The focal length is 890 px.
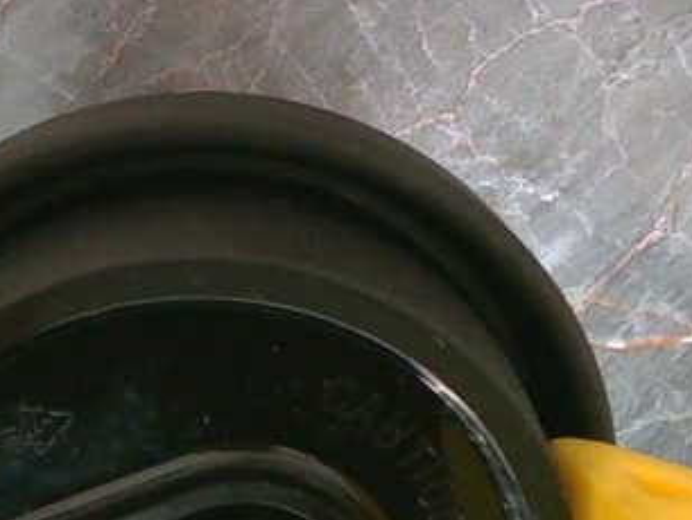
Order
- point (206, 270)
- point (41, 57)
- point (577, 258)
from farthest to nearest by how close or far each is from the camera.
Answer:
point (577, 258) > point (41, 57) > point (206, 270)

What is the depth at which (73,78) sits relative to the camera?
0.602 feet

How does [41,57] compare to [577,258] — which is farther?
[577,258]

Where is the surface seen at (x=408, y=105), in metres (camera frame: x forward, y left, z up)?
(0.197, -0.013, 0.034)

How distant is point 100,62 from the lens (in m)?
0.183

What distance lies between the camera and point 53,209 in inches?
3.26

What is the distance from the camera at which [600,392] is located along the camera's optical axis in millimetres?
101

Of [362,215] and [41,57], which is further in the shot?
[41,57]

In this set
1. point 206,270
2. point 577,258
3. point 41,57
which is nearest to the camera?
point 206,270

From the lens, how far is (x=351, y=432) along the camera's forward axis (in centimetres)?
8.2

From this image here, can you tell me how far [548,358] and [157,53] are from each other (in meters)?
0.120

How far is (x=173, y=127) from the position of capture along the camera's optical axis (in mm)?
82

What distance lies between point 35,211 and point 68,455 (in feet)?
0.076

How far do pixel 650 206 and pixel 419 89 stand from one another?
6.1 cm

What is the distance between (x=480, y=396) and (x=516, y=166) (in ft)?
0.436

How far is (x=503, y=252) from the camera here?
9.2cm

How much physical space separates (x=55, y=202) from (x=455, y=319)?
3.9cm

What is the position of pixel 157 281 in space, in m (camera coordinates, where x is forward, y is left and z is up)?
(0.072, 0.015, -0.002)

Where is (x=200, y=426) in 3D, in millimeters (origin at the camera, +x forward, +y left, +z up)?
(80, 13, -15)

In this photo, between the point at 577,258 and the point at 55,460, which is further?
the point at 577,258

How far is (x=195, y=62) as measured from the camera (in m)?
0.187

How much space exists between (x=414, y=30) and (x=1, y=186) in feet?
0.418

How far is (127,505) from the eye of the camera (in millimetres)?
78
